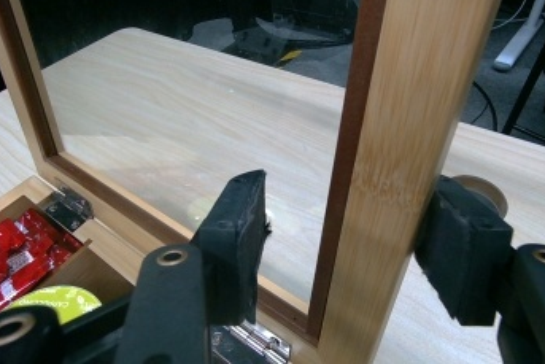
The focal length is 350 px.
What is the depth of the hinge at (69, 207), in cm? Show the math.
True size ≈ 2.1 cm
Edges: (56, 221), (82, 195)
Size in the image = √((82 - 56)² + (221 - 195)²) = 37 px
Distance = focal length × true size / size in the image = 350 × 2.1 / 37 = 19.9 cm
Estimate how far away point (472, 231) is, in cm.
6.9
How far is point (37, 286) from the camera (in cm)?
16.2
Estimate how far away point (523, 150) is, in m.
0.293
